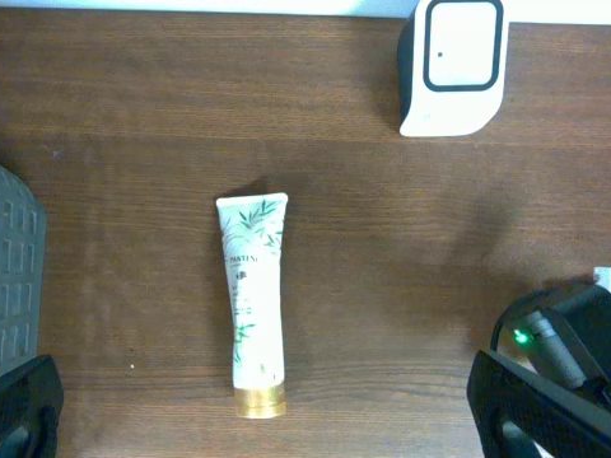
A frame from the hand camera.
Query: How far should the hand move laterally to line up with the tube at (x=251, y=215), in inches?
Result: 0.7 to the left
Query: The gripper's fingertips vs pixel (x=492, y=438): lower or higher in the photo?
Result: higher
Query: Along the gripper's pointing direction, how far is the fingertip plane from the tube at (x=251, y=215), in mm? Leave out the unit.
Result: 305
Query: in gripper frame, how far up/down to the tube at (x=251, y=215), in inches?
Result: 3.8 down
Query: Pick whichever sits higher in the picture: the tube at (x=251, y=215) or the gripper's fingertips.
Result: the tube at (x=251, y=215)
